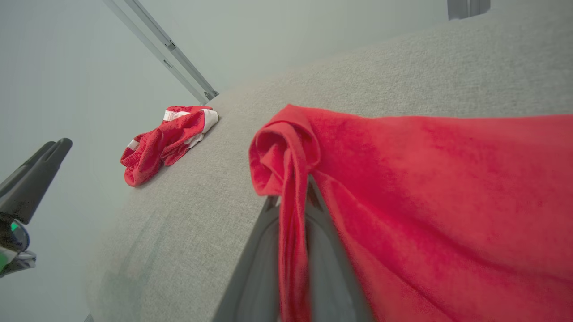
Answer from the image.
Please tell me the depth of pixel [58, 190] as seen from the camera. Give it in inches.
26.1 inches.

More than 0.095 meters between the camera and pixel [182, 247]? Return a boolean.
True

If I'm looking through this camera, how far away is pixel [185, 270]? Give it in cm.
20.8 centimeters.

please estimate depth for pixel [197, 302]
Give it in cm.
18.0 centimeters.

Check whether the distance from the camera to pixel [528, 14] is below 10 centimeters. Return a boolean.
False

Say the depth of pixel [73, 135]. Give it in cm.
68.4 centimeters.

